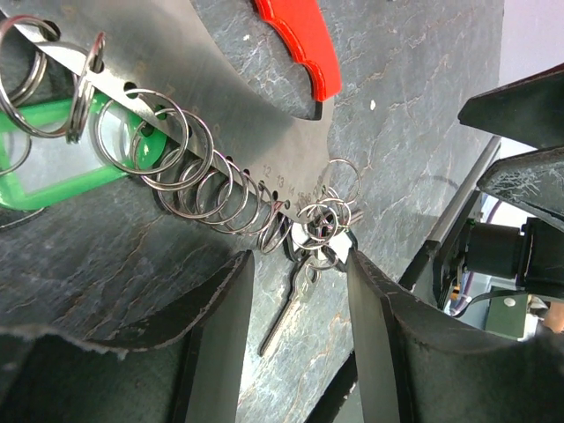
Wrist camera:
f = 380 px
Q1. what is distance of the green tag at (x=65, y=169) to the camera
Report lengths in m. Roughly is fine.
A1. About 0.09 metres.

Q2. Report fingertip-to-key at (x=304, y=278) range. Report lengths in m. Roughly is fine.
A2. About 0.04 metres.

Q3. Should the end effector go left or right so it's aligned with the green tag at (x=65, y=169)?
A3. Left.

